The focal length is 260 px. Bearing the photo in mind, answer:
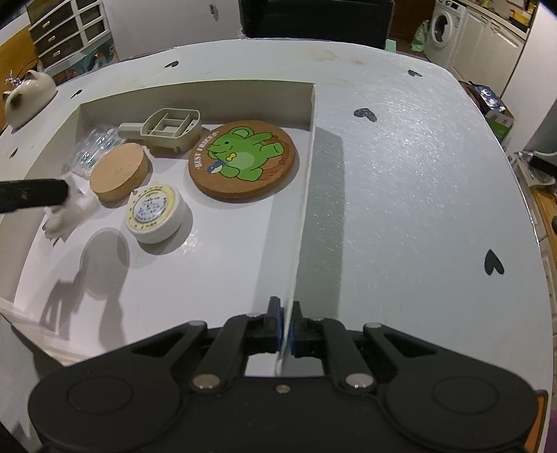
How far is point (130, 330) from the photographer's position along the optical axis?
0.158 metres

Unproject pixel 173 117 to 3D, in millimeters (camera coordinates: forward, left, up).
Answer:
(254, 115, 120)

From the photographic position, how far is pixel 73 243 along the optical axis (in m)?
0.197

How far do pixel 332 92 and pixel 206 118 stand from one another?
15.8 cm

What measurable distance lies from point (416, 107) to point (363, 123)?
10.1cm

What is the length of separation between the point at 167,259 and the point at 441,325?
0.210 metres

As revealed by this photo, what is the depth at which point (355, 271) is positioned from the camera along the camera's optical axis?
17.7cm

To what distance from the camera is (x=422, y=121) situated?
267 millimetres

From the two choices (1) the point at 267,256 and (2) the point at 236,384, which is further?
(1) the point at 267,256

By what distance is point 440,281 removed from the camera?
169 millimetres

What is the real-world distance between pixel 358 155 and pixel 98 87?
516 millimetres

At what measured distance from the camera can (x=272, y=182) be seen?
0.207 m

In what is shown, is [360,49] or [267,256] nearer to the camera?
[267,256]

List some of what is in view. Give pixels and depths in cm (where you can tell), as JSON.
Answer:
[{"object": "round tape measure", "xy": [155, 210], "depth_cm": 18.6}, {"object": "beige plastic holder", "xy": [171, 128], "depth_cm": 24.8}, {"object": "cat-shaped ceramic pot", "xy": [27, 96]}, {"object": "frog coaster", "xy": [242, 158], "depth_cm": 22.2}, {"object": "cork disc", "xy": [118, 172], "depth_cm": 21.5}]

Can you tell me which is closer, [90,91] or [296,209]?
[296,209]

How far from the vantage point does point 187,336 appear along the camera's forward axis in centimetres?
7.3

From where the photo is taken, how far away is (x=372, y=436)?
0.114 ft

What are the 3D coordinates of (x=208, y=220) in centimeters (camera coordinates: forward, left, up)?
(20.1, 5.5, 0.5)
